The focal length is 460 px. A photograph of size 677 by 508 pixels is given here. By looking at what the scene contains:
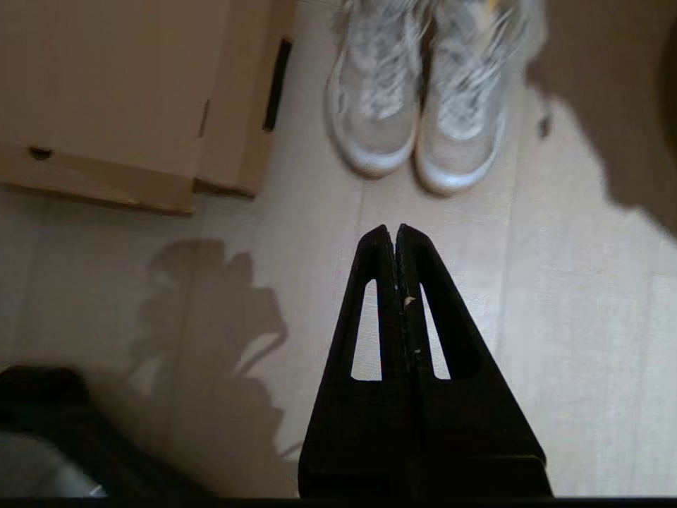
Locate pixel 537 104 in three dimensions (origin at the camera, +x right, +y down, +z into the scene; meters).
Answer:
(0.276, -0.207, 0.619)

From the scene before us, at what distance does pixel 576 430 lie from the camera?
0.61 meters

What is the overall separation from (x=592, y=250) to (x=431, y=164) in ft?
0.87

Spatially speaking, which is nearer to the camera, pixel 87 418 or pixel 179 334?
pixel 87 418

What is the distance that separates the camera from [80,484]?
34.2cm

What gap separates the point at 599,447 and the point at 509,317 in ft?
0.72

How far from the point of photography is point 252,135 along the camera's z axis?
20.06 inches

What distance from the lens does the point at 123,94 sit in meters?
0.47

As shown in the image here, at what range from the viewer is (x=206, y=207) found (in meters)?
0.60

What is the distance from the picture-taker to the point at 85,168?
1.558 ft

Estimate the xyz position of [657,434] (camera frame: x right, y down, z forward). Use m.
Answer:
(0.444, 0.251, 0.609)

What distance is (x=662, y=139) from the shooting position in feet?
2.04

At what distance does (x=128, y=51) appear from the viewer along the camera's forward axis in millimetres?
476

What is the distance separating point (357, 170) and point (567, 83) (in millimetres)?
320

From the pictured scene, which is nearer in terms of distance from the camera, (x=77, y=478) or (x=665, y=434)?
(x=77, y=478)

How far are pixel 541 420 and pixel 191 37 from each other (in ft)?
2.08

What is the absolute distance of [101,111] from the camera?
1.555 ft

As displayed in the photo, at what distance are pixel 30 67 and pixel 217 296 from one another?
316 mm

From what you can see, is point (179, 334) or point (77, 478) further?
point (179, 334)

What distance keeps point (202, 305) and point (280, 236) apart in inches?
5.28

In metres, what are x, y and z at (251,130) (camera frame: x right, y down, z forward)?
(-0.095, -0.135, 0.507)
